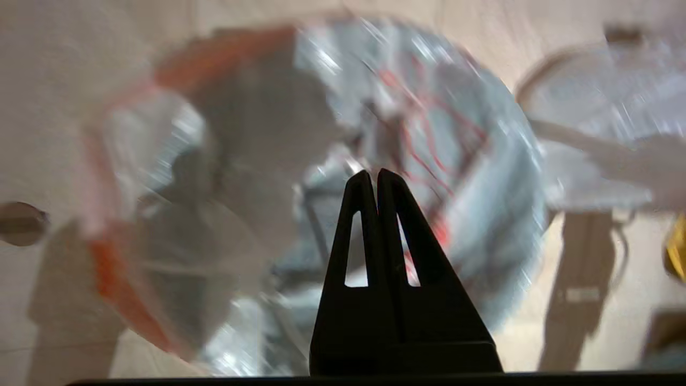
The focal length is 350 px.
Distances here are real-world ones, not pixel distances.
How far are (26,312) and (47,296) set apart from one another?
1.46 inches

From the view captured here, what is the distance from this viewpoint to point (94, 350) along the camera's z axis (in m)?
0.509

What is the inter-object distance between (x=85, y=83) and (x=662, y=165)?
0.681 m

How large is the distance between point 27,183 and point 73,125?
0.316 ft

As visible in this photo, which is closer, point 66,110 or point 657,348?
point 66,110

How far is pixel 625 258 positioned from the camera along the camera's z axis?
1.979 feet

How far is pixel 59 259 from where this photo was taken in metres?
0.471

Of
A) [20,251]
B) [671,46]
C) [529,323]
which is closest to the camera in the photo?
[671,46]

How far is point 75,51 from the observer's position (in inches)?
16.53

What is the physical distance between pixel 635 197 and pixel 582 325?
332 mm

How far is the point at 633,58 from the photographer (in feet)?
1.291

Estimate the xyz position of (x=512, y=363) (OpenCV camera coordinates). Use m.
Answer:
(0.309, 0.302, 0.619)

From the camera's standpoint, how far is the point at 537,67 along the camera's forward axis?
47.8 cm

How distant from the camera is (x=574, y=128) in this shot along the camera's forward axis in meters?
0.428

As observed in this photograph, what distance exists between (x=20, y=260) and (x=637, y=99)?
2.581 ft

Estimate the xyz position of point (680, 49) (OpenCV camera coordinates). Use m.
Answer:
(0.368, -0.159, 0.374)

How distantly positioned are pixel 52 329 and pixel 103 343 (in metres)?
0.068

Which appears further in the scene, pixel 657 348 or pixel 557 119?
pixel 657 348

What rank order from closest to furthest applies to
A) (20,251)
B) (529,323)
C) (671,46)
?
(671,46), (20,251), (529,323)

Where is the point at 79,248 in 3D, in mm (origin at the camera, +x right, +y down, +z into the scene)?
(-356, 72, 472)

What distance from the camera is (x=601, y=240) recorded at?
58.6 cm

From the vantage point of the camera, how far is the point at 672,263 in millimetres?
620

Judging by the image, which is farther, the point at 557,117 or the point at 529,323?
the point at 529,323
